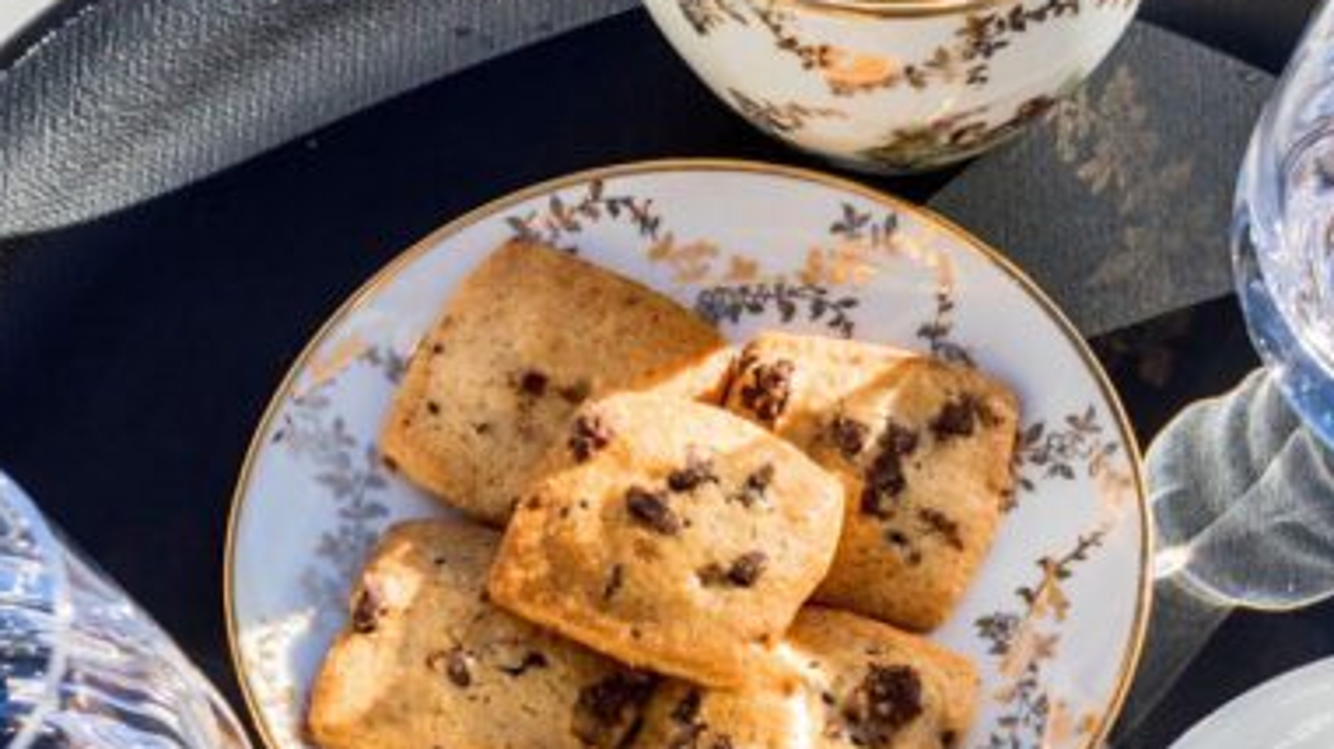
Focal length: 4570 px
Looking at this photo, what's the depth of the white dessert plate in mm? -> Approximately 688 mm
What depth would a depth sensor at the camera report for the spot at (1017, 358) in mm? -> Approximately 679 mm
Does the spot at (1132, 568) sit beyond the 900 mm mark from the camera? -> No
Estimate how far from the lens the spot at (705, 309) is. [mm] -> Approximately 690 mm
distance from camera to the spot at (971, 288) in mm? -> Approximately 680 mm
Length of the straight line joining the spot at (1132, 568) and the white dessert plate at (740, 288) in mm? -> Approximately 76 mm
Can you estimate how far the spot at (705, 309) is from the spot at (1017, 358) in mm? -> Approximately 49 mm
